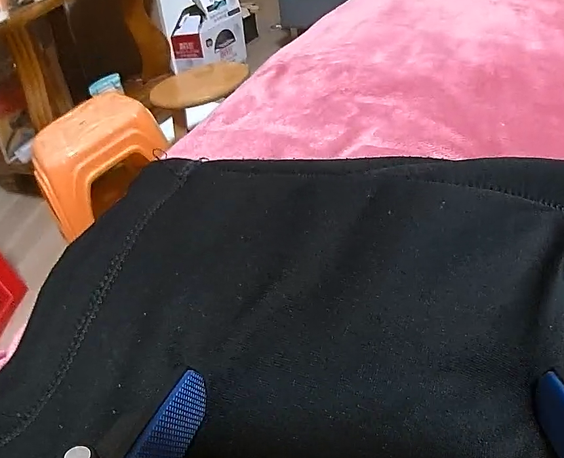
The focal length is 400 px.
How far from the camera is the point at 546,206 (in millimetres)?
125

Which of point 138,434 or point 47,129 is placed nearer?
point 138,434

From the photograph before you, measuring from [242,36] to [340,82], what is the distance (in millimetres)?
1277

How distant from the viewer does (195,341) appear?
0.117 metres

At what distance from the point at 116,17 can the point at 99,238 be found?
1.275m

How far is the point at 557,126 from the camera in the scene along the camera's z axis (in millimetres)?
199

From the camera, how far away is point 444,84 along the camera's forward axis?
24.9cm

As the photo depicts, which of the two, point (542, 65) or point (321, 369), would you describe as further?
point (542, 65)

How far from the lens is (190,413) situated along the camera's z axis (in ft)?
0.318

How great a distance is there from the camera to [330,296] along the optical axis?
0.117 meters

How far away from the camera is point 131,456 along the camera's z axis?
0.234 ft

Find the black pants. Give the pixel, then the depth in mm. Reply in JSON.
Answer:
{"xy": [405, 295], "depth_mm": 112}

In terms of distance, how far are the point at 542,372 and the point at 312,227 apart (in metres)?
0.087

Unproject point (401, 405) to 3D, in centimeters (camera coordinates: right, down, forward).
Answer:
(2.9, 4.5, 9.3)

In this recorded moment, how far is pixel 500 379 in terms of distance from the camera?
9.1 centimetres

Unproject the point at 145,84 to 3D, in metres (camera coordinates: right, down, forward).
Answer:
(-0.453, -0.460, 1.198)

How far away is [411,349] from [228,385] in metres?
0.051

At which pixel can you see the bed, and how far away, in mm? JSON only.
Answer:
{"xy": [503, 71], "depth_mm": 257}

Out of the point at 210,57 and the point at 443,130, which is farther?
the point at 210,57
